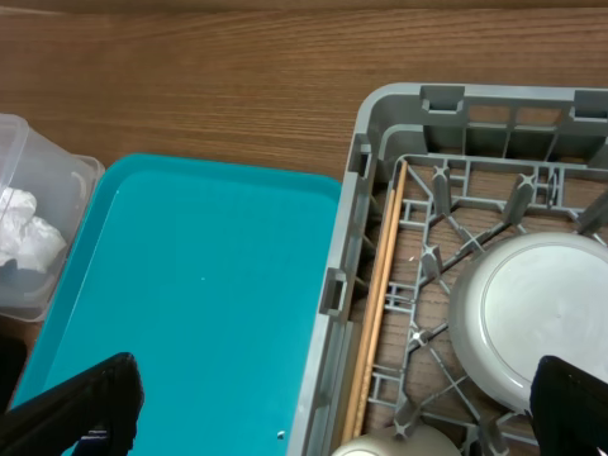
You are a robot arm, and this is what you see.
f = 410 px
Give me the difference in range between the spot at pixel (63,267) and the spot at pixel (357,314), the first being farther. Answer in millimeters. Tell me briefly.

134 millimetres.

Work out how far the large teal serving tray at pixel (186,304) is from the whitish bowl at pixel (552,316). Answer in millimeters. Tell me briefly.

314 millimetres

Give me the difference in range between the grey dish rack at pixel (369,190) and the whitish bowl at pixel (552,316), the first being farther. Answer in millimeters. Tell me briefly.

92 millimetres, approximately.

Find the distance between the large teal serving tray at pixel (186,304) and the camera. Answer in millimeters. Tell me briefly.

Estimated at 405 millimetres.

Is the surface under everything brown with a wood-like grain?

Yes, the surface is brown with a wood-like grain.

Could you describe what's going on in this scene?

A flat teal tray lies on a brown wood-grain surface beside a grey plastic rack. The rack holds pale rounded dishes turned upside down and a pair of thin wooden sticks along one side. At the left edge is a clear container with something white and crumpled inside, and dark gripper fingers show at the lower corners.

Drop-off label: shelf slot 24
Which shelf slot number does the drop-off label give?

The label gives shelf slot 24.

